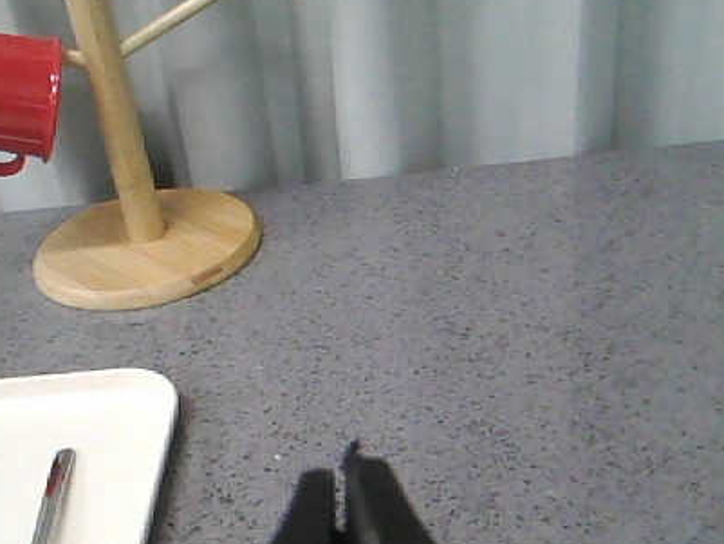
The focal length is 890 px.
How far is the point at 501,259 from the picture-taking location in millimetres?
550

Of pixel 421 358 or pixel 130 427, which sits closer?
pixel 130 427

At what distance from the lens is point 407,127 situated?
65.4cm

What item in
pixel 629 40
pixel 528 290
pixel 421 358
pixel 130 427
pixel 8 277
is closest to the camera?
pixel 130 427

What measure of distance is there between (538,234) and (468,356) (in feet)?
0.46

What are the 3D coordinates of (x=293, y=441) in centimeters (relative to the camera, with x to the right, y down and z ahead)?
(-3.3, 8.1, 42.2)

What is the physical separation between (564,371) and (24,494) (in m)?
0.27

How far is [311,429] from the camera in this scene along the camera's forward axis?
429 mm

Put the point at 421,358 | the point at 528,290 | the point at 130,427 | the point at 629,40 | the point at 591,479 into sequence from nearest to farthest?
the point at 591,479 < the point at 130,427 < the point at 421,358 < the point at 528,290 < the point at 629,40

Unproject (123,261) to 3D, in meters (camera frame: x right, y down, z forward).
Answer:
(-0.153, -0.007, 0.565)

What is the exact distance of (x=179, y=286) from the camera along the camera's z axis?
537 millimetres

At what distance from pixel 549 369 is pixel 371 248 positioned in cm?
16.5

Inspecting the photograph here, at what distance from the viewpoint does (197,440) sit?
42.9 cm

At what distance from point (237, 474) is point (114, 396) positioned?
0.09 metres

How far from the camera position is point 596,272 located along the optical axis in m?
0.53

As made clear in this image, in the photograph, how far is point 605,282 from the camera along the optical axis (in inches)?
20.39

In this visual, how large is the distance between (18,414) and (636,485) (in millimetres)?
302

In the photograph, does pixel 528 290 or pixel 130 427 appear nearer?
pixel 130 427

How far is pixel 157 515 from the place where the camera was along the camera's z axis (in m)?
0.39

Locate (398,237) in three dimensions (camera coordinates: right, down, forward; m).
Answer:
(0.024, -0.023, 0.585)

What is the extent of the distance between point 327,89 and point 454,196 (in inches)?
4.66

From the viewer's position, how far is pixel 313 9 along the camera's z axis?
60.9cm
